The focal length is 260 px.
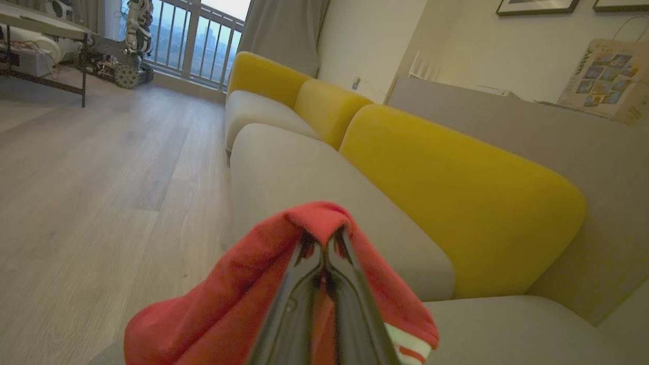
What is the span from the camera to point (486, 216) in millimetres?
729

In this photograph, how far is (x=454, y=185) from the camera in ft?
2.746

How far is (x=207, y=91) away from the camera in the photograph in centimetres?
306.4

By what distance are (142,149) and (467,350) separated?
1648 millimetres

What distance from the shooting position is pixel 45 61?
1.904 meters

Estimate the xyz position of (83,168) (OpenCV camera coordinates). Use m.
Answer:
(-1.025, -0.058, 1.072)

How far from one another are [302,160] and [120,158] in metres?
0.948

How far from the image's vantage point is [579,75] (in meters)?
0.981

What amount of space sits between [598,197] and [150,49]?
3.398 meters

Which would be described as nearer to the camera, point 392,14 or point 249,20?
point 392,14

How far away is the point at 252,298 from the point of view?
0.103 meters

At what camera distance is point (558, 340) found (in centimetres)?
52.7

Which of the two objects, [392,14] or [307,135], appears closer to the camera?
[307,135]

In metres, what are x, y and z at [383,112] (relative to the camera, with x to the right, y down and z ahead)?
(0.302, -0.359, 1.335)

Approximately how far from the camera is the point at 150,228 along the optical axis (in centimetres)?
90.7

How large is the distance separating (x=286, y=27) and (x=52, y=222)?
288.1cm

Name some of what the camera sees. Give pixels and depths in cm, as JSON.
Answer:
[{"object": "red garment", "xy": [233, 309], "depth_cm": 10.5}]
